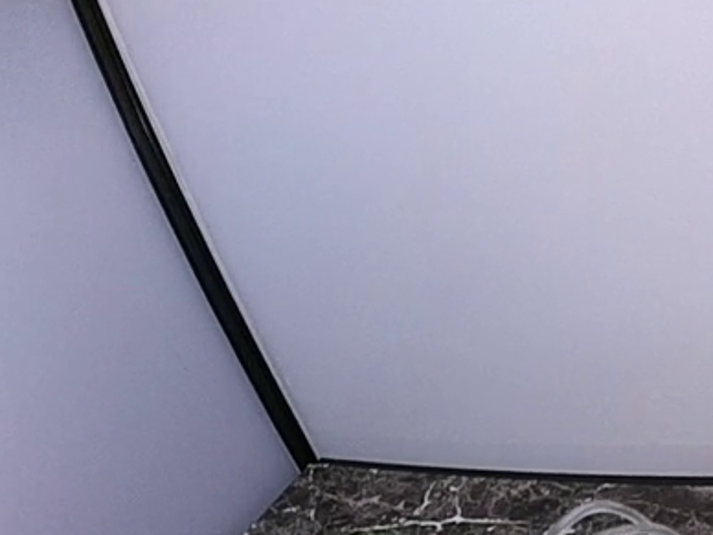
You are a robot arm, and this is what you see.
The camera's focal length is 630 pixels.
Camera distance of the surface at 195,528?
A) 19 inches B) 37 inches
B)

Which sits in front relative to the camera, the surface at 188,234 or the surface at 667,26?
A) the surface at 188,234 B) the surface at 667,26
B)

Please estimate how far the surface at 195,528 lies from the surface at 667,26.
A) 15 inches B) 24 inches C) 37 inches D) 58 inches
C)

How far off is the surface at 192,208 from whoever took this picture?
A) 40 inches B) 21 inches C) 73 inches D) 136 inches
A)

